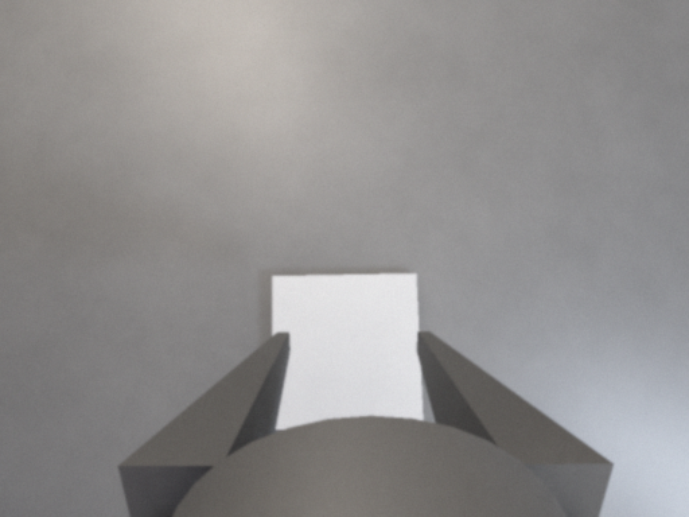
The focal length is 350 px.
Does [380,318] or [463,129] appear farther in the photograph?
[463,129]

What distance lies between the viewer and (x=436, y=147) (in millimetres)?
223

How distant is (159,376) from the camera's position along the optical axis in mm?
196

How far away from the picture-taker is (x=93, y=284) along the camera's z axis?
0.199 m

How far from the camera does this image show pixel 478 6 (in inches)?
9.36

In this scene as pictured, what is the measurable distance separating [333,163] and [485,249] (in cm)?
10.9

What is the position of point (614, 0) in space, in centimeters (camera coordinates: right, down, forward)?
(19.1, -18.2, 24.6)

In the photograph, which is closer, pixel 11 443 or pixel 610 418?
pixel 11 443

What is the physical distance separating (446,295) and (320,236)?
0.085 meters

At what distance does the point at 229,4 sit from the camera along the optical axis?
22.6 centimetres

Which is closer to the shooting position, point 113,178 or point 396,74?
point 113,178

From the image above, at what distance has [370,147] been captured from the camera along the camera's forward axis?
0.220 m

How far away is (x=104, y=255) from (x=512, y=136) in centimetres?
26.3

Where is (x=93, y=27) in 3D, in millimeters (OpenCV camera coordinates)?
(-157, -145, 218)

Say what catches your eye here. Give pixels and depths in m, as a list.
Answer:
- tile (349, 346): 0.199 m

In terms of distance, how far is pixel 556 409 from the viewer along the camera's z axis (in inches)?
8.20

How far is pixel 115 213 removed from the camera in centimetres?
20.5

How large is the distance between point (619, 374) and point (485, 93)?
0.646 ft
